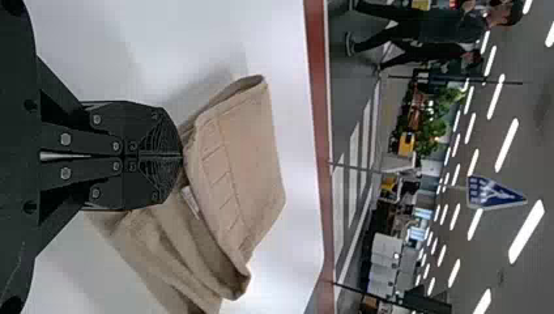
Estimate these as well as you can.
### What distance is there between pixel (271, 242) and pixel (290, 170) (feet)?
0.4ft

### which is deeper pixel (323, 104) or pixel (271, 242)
pixel (323, 104)

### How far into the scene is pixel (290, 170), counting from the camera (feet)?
1.7ft

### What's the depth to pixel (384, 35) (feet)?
12.4ft

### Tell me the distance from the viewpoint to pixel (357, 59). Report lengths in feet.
13.8ft

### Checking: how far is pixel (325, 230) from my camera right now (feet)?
13.8ft

